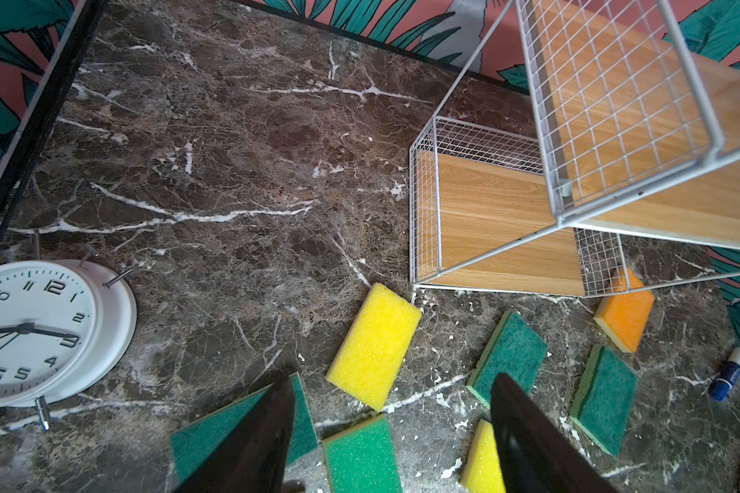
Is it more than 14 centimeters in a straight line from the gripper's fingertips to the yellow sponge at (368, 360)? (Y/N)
Y
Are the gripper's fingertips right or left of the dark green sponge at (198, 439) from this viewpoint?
right
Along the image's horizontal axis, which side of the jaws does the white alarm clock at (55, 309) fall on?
left
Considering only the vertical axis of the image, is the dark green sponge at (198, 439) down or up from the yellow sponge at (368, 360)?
down
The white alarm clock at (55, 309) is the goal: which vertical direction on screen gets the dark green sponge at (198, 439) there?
up
